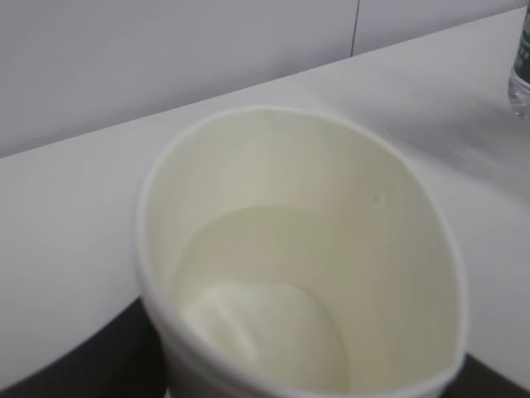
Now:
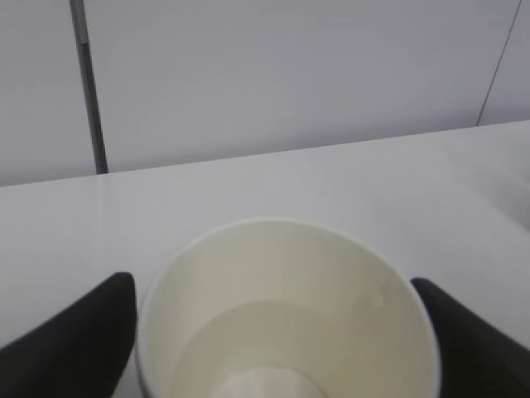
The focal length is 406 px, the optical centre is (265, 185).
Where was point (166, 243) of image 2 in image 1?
[30, 234]
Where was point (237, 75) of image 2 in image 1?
[84, 36]
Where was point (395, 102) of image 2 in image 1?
[268, 43]
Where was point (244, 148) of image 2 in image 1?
[116, 114]
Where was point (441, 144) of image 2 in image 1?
[318, 80]
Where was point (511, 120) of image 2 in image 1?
[383, 46]
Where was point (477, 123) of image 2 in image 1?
[351, 54]
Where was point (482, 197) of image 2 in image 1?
[353, 127]
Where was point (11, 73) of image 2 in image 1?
out of view
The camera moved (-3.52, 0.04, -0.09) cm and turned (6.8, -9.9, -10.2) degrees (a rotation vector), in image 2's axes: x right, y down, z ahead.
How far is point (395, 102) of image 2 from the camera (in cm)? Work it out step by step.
In image 1: (268, 43)
Lens distortion: small
With the camera's turn undone = (268, 43) rotated by (-6.8, 9.9, 10.2) degrees = (358, 102)
Parallax in x = 358 - 395 = -37 px
Pixels from centre = 358 - 265 = 93 px
Depth = (focal length * move right - pixels from centre * move ahead) / parallax = (406 * (-3.52) - 93 * (-0.09)) / (-37) = (-1429.12 - (-8.37)) / (-37) = -1420.75 / (-37) = 38.4 cm
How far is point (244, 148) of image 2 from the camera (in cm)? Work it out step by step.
In image 1: (116, 114)
Lens distortion: small
With the camera's turn undone = (116, 114) rotated by (-6.8, 9.9, 10.2) degrees = (203, 147)
Parallax in x = 203 - 244 = -41 px
Pixels from centre = 203 - 265 = -62 px
Depth = (focal length * move right - pixels from centre * move ahead) / parallax = (406 * (-3.52) - (-62) * (-0.09)) / (-41) = (-1429.12 - 5.58) / (-41) = -1434.7 / (-41) = 35.0 cm
